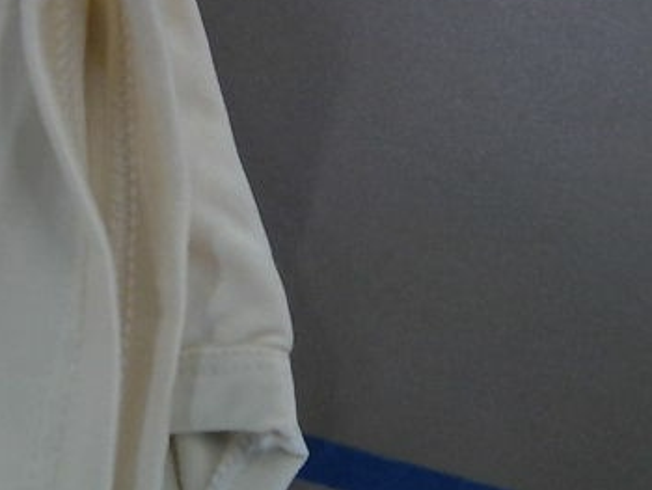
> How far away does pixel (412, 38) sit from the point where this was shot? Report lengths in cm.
20.7cm
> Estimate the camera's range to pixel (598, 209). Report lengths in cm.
20.8cm
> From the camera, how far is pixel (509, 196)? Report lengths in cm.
20.7cm
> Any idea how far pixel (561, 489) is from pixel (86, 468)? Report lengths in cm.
10.7cm
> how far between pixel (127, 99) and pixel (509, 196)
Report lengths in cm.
9.4cm
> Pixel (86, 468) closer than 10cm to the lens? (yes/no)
no
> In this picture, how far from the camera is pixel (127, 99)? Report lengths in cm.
20.1cm
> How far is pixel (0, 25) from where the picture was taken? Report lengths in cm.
20.0cm
